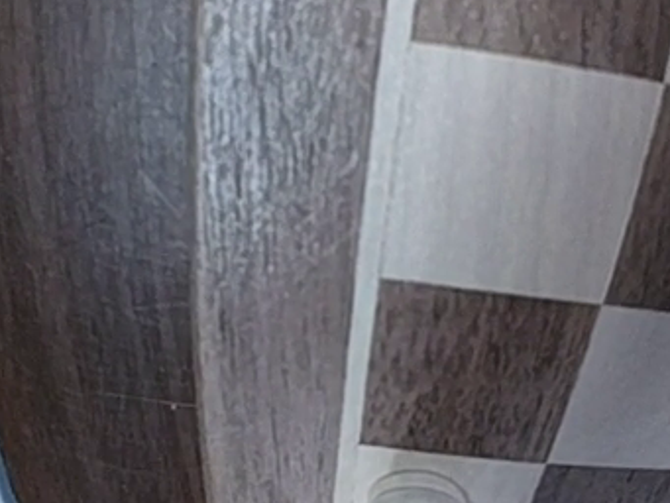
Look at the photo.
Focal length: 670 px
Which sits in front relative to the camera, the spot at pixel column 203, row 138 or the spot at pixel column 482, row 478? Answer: The spot at pixel column 203, row 138
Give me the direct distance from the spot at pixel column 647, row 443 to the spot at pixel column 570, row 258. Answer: 3.7 cm
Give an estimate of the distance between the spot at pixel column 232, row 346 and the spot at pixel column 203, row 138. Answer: 3.1 cm
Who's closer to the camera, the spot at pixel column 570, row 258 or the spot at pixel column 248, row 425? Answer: The spot at pixel column 570, row 258
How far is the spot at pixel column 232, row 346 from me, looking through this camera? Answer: 9.4 cm
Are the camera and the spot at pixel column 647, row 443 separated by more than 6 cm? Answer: Yes
